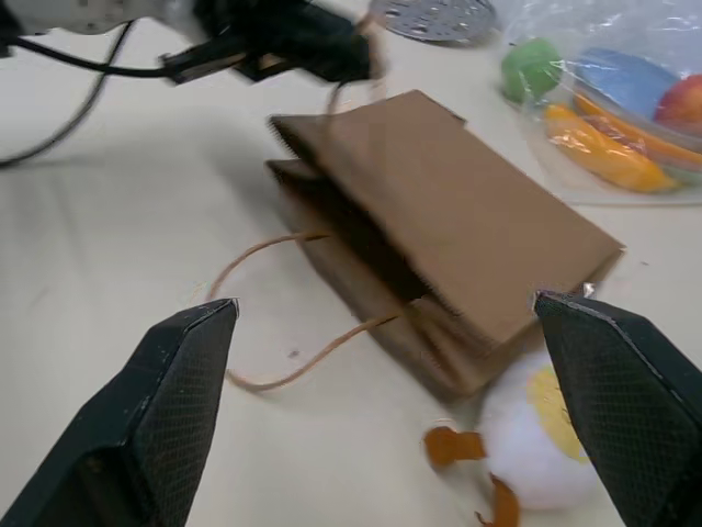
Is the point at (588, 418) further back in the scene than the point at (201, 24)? No.
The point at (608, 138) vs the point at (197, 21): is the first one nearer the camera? No.
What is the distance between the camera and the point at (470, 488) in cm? 22.8
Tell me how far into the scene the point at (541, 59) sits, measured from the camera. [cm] 50.5
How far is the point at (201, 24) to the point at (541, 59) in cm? 42.7
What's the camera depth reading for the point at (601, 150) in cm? 44.0
